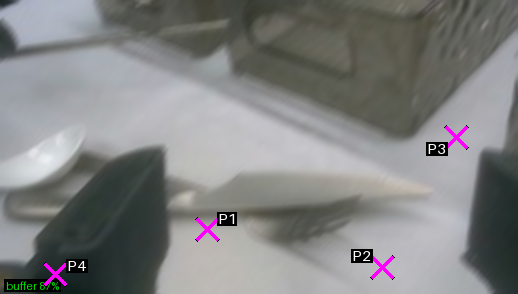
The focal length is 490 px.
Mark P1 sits 250 mm from the camera.
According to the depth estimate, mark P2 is 217 mm from the camera.
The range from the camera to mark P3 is 273 mm.
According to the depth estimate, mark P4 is 66 mm from the camera.
